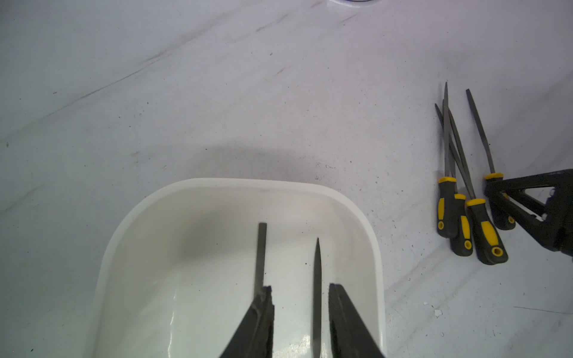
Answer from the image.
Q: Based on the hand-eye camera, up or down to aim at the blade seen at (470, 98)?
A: Up
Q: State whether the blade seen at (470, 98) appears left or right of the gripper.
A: Right
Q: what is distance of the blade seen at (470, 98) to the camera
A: 259mm
